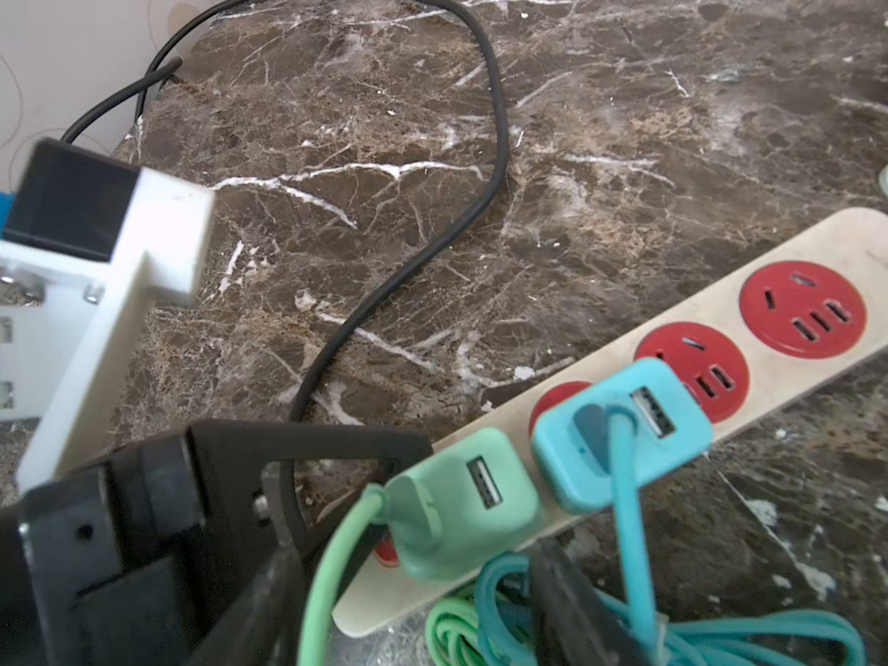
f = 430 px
**If you pan a magnifier upward starting at the photo's bottom edge, which of the cream power strip at column 840, row 257 or the green charger at column 462, row 503 does it pass over first?**
The green charger.

**Sweeping your gaze from the left side of the picture, which of the green charger at column 462, row 503 or the cream power strip at column 840, row 257 would you notice earlier?**
The green charger.

**If you edit the photo so the cream power strip at column 840, row 257 and the green charger at column 462, row 503 trade places, would the green charger at column 462, row 503 then be on the right or left of the cream power strip at column 840, row 257?**
Right.

**If the photo is trimmed a little at a time from the top, which of the green charger at column 462, row 503 or the cream power strip at column 840, row 257 gets cut off first?**
The cream power strip.

